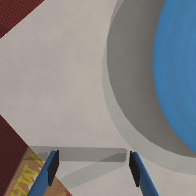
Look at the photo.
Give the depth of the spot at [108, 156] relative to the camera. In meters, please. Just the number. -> 0.153
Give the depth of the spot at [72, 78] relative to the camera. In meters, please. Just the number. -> 0.137
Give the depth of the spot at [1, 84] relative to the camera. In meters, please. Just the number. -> 0.139
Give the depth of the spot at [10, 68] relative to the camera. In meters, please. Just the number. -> 0.135
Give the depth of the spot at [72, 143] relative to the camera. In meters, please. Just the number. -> 0.150
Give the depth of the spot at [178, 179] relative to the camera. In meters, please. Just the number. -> 0.158
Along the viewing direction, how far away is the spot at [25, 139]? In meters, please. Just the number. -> 0.150
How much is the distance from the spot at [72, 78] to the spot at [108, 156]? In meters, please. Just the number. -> 0.090
